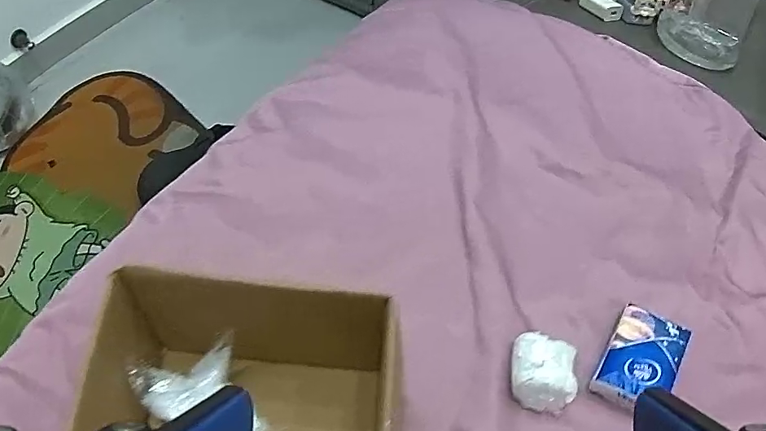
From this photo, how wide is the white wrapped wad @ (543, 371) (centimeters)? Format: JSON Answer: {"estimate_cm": 4.1}
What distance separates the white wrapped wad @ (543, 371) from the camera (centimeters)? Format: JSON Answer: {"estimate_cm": 34.9}
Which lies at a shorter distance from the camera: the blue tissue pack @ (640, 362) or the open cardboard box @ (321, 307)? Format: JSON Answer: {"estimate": "open cardboard box"}
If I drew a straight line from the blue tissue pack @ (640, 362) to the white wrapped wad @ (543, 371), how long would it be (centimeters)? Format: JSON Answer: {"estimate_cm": 7.4}
